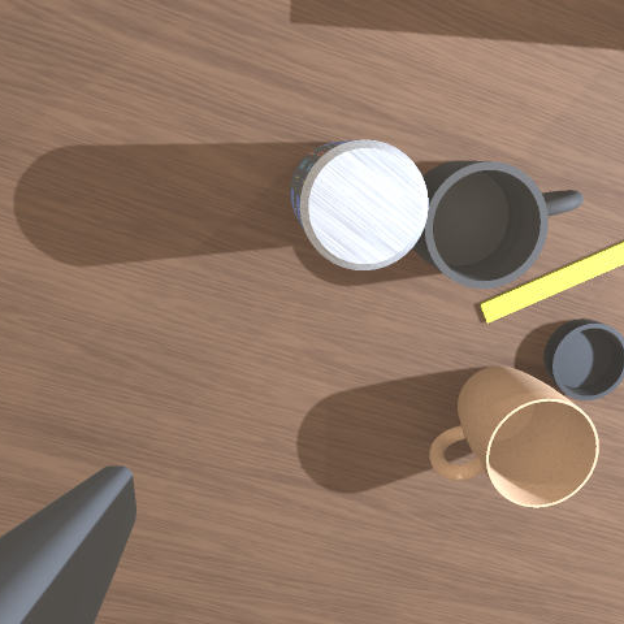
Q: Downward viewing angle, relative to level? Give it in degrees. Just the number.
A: 76
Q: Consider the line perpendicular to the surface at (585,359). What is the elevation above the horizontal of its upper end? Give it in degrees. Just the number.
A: 90
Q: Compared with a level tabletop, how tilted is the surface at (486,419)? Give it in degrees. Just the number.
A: 89
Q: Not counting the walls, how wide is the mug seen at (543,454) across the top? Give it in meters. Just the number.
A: 0.069
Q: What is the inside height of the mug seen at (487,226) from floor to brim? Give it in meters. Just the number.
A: 0.056
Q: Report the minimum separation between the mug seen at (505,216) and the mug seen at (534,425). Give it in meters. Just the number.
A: 0.068
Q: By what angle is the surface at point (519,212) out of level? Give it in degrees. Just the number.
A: 90
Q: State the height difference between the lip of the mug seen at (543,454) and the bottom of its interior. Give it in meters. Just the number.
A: 0.085
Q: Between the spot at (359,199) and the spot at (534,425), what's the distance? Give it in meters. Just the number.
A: 0.251
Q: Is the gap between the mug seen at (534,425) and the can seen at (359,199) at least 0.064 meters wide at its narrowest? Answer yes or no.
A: yes
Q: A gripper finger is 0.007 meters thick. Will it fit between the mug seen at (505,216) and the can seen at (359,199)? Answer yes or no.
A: yes
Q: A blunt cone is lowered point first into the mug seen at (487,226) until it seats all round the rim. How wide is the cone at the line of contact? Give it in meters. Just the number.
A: 0.067
